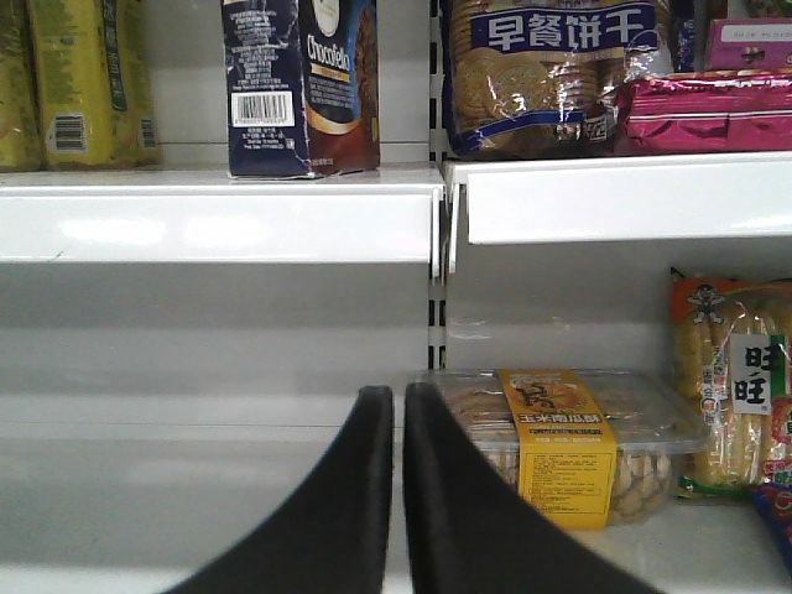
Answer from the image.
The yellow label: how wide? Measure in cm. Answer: Best guess: 7.3 cm.
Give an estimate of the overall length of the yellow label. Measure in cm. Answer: 15.0 cm or so.
